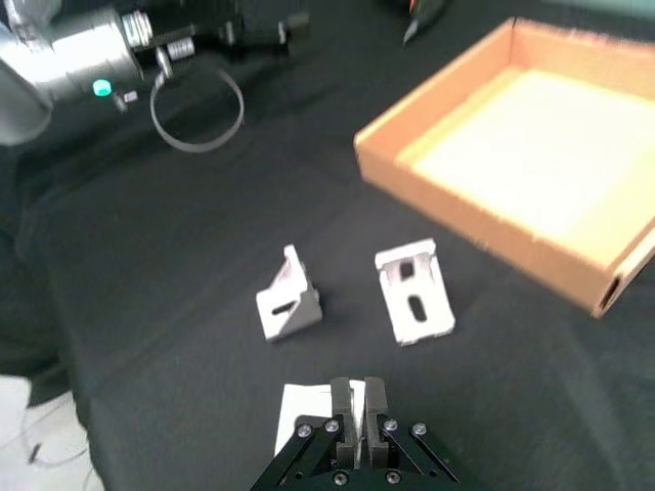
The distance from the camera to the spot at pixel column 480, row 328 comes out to 9 inches.
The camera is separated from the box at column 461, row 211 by 10 inches.
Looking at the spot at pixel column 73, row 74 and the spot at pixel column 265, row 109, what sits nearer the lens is the spot at pixel column 73, row 74.
